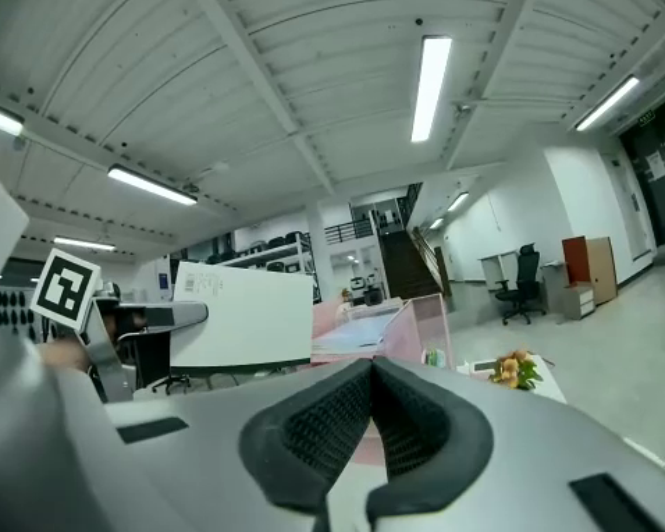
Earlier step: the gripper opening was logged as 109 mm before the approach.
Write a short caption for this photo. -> Gripper's view of a large indoor workspace
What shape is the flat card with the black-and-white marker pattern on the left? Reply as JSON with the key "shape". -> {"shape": "square"}
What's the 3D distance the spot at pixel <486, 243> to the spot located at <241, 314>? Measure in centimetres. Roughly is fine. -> 512 cm.
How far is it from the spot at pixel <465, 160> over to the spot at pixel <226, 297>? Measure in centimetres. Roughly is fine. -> 400 cm.
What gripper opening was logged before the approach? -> 109 mm
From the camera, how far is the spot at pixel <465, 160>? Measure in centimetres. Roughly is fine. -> 289 cm.
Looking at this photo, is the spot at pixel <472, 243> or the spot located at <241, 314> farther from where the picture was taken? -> The spot at pixel <472, 243>.
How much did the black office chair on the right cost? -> Can't tell from the photo
